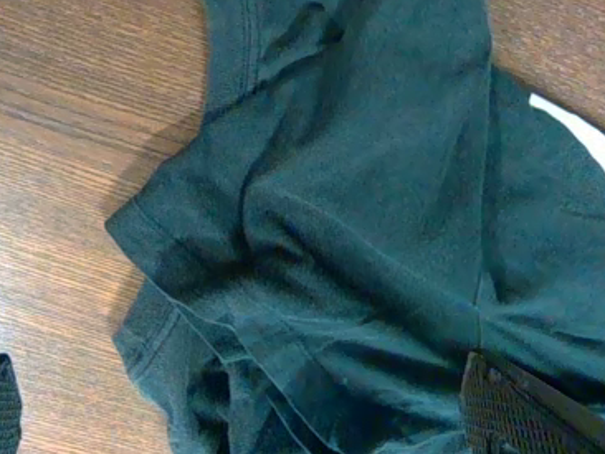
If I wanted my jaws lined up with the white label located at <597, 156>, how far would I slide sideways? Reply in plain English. Lining my fingers up with the white label located at <597, 156> takes a sideways move of 18.2 centimetres right.
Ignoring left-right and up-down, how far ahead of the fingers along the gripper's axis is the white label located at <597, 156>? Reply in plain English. Projected onto the approach axis, the distance from the fingertips to the white label located at <597, 156> comes to 18.4 centimetres.
